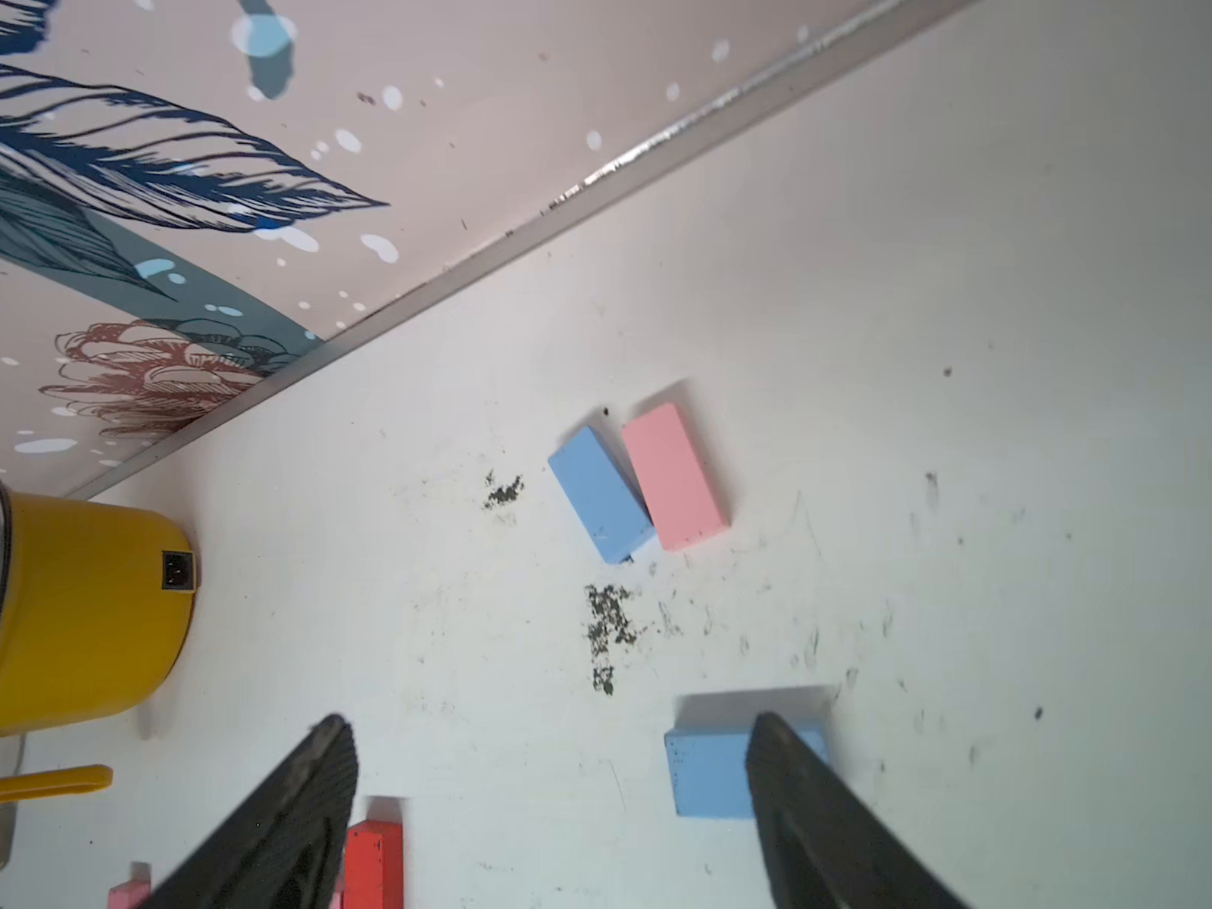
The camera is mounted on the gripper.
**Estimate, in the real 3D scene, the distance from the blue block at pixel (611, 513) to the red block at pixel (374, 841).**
roughly 20.9 centimeters

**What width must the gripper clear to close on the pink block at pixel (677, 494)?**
roughly 3.0 centimeters

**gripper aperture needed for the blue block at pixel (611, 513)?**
roughly 2.8 centimeters

